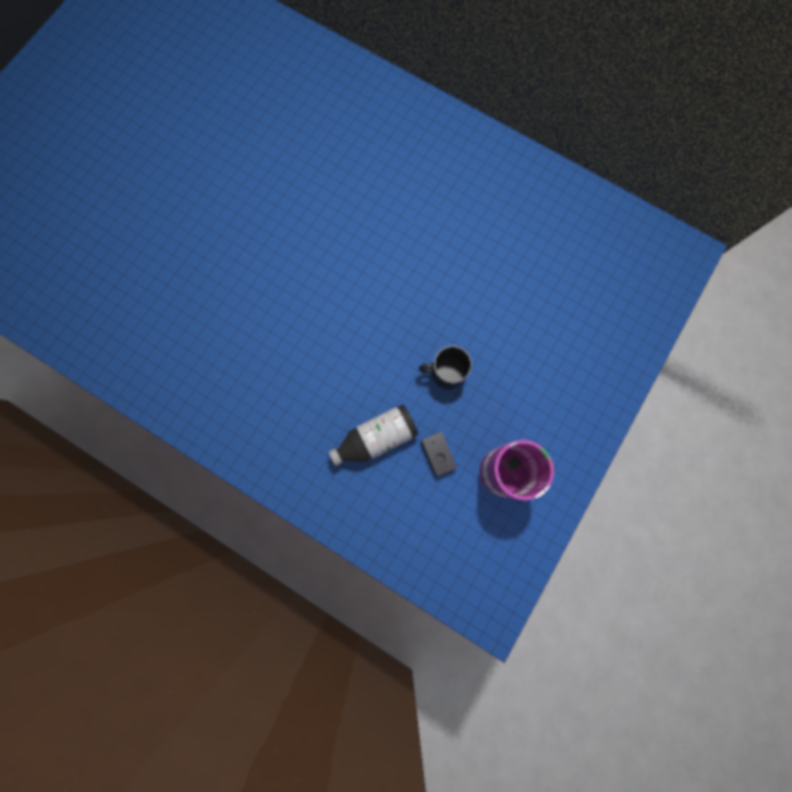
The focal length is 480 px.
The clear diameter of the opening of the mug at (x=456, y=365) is 0.07 m.
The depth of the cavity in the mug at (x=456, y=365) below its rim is 0.07 m.
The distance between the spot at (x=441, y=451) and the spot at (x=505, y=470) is 0.13 m.
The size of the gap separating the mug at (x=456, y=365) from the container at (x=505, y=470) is 0.14 m.
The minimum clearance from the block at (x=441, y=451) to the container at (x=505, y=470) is 0.05 m.
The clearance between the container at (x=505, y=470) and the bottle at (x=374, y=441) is 0.13 m.
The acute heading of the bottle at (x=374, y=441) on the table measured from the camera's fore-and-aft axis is 60 degrees.
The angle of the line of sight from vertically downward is 10 degrees.
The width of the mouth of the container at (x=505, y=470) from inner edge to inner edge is 0.09 m.
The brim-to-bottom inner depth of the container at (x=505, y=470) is 0.15 m.
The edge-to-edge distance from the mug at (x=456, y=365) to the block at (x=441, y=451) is 0.09 m.
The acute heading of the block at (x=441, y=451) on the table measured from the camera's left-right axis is 68 degrees.
